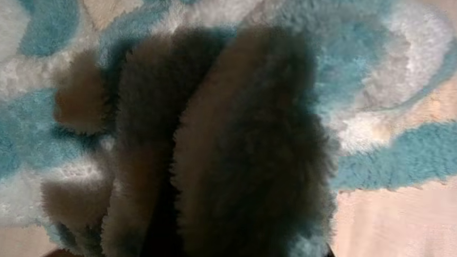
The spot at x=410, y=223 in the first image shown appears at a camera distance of 192 mm.
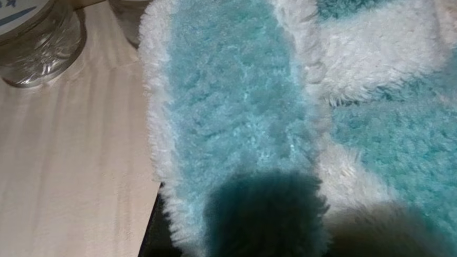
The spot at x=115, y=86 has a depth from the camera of 191 mm.
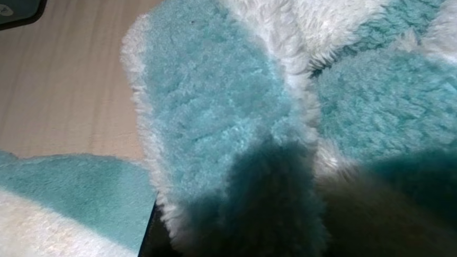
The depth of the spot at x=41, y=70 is 214 mm.
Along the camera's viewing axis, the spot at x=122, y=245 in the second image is 144 mm out.
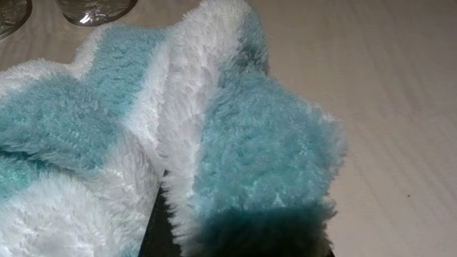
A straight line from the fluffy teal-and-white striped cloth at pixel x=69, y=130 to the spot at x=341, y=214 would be 129 mm long.
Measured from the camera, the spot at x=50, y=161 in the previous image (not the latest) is 163 mm away.
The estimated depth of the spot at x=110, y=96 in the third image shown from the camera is 192 mm.
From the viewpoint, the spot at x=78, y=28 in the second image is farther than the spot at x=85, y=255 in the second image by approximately 61 mm.
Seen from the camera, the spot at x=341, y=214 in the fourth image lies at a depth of 172 mm.
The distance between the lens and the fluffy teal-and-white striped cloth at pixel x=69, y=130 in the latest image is 108 mm.
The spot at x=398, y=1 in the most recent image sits 252 mm from the camera.
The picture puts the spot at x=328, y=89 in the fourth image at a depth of 212 mm.
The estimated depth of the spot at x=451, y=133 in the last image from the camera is 195 mm.
